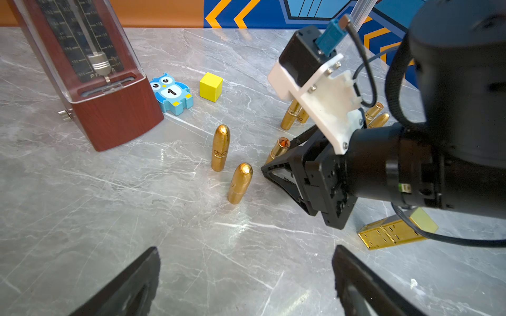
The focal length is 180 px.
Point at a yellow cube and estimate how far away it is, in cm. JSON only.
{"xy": [211, 82], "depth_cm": 29.1}
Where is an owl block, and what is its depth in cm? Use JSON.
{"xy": [173, 94], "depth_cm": 27.3}
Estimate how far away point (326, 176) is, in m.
0.139
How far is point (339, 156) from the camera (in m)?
0.151
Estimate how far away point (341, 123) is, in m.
0.151
